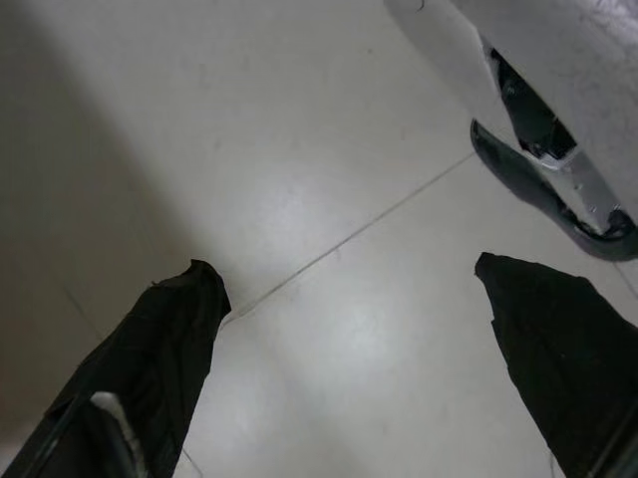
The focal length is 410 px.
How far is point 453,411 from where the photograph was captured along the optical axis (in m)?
0.54

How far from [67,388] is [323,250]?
479 mm

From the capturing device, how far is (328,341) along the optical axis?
53.9cm

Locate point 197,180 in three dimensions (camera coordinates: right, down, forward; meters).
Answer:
(-0.161, -0.076, 0.527)

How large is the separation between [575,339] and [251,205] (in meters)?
0.49

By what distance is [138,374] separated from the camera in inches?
2.43

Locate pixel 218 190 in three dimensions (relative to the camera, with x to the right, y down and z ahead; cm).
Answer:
(-13.5, -6.3, 52.9)

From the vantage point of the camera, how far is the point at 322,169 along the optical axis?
1.737 feet

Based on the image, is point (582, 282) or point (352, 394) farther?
point (352, 394)

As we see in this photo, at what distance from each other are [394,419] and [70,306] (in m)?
0.46

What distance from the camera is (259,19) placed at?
0.51 meters

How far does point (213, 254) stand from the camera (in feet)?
1.75

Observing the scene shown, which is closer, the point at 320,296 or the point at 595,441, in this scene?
the point at 595,441

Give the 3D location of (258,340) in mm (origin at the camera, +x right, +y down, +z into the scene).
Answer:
(-84, 135, 537)

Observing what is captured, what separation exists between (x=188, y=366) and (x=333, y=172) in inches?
18.32

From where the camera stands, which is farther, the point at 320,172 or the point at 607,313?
the point at 320,172

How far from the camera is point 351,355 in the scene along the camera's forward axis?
0.54m

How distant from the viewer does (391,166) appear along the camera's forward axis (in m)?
0.52

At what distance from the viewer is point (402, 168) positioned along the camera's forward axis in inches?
20.60

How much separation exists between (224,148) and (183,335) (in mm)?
479

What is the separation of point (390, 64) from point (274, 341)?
15.32 inches
